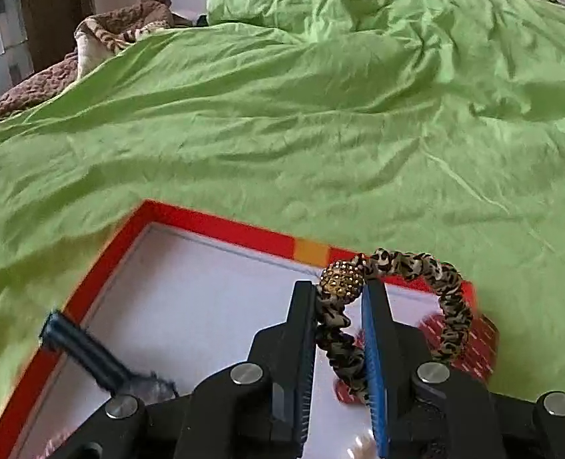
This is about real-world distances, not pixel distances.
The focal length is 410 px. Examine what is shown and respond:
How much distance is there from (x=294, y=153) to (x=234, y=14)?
0.329m

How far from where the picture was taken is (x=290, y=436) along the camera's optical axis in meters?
0.071

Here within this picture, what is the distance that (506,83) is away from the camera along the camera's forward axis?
0.471m

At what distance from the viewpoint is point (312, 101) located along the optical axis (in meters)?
0.480

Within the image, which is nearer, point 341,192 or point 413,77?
point 341,192

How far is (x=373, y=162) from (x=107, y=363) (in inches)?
12.76

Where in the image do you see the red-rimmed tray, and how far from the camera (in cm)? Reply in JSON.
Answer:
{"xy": [211, 219], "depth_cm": 31.2}

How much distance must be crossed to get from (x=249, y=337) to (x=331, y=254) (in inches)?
3.38

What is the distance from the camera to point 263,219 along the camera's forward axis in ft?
1.162

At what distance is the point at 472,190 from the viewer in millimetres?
390

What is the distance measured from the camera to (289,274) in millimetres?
312

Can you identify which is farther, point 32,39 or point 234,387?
point 32,39

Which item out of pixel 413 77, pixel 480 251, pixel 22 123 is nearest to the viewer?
pixel 480 251

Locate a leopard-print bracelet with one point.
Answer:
(444, 295)

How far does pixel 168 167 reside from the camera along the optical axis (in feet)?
1.246

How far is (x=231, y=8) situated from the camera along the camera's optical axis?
593mm

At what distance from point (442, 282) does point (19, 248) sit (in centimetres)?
32.7

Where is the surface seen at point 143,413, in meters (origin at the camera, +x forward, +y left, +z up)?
(0.075, 0.030, -0.038)

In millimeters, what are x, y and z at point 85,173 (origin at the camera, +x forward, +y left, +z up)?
(356, 189, 48)
